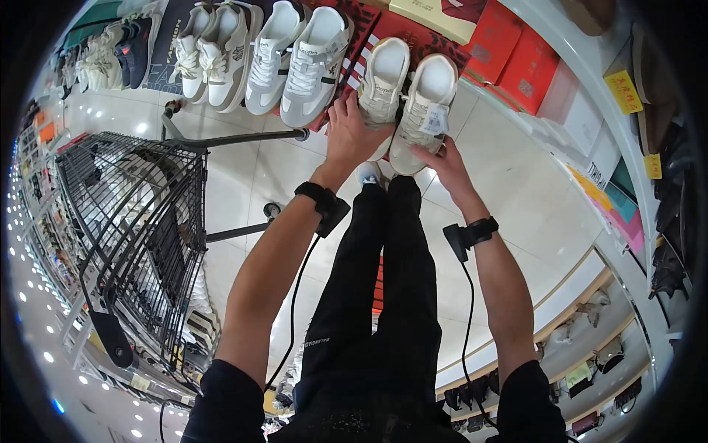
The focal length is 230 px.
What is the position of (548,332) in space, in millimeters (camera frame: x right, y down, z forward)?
(2294, 1310, 1668)

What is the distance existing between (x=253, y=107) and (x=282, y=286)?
0.356 metres

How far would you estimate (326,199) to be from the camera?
32.0 cm

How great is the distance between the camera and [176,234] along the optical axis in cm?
47.7

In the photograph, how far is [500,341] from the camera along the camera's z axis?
0.869 ft

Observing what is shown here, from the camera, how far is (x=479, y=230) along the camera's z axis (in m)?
0.336

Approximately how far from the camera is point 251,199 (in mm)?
1160

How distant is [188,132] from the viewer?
95.8 cm

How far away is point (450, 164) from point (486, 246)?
156 mm

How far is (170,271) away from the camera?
17.68 inches

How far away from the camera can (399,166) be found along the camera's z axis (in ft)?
1.441

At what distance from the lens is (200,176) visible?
0.570m

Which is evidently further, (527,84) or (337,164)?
(527,84)

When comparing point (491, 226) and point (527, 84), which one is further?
point (527, 84)

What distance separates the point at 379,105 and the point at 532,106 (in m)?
0.562

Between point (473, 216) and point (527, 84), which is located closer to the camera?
point (473, 216)

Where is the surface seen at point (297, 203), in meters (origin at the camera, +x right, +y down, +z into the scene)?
(-0.076, -0.024, 0.303)

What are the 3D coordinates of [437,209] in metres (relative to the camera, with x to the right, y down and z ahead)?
(0.410, -0.056, 1.053)

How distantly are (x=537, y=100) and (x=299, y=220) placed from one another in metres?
0.774

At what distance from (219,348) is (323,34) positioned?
0.484 meters

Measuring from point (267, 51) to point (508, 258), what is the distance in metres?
0.535
